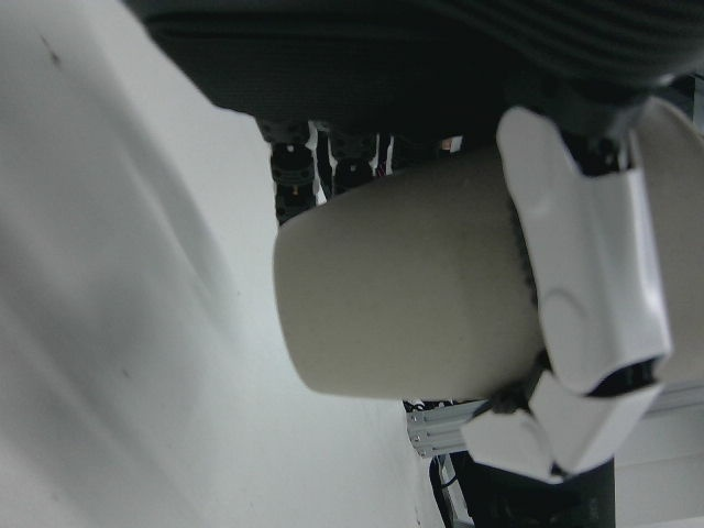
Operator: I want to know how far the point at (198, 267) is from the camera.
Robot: Around 10 in.
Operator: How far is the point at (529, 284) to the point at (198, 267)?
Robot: Around 7 in.
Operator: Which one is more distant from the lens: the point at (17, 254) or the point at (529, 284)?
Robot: The farther one is the point at (17, 254).
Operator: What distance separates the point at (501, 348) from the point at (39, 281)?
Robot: Looks like 5 in.
